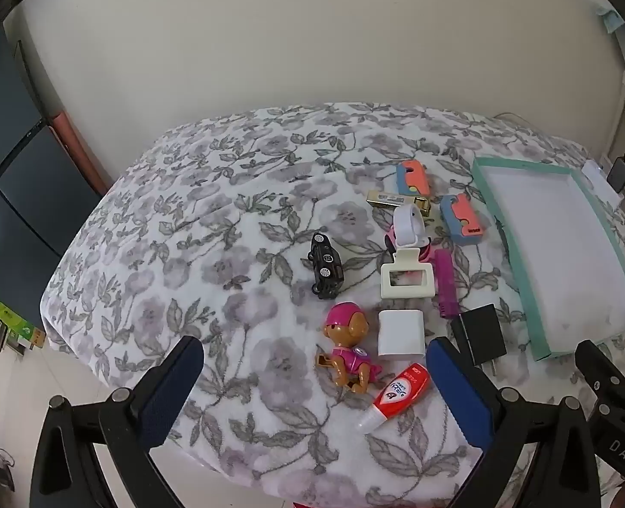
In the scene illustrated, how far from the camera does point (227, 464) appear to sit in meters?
0.18

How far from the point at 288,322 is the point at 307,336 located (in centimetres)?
2.6

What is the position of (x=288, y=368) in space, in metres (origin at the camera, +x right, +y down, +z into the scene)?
(-0.023, 0.110, 0.237)

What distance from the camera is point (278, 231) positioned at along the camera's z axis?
34.5cm

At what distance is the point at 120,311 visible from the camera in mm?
320

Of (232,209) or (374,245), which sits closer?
(374,245)

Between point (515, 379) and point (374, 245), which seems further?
point (374, 245)

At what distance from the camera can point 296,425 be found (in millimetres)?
202

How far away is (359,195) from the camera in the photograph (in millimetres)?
358

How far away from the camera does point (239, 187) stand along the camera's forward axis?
41.3cm

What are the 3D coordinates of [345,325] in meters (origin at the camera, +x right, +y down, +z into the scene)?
(0.028, 0.062, 0.220)

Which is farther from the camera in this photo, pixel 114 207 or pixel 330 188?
pixel 114 207

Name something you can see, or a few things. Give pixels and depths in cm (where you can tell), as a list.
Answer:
- white rounded charger cube [400, 332]: 21.5 cm
- small red-and-white squeeze tube [394, 398]: 18.6 cm
- grey floral cloth [186, 234]: 38.2 cm
- cream rectangular hair clip [407, 280]
- pink helmet [341, 314]: 22.7 cm

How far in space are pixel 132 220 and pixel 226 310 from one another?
1.152ft

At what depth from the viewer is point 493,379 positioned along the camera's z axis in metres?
0.19

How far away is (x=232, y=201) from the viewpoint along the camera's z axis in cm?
40.1

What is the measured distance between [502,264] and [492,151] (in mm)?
251

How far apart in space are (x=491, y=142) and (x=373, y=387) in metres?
0.48
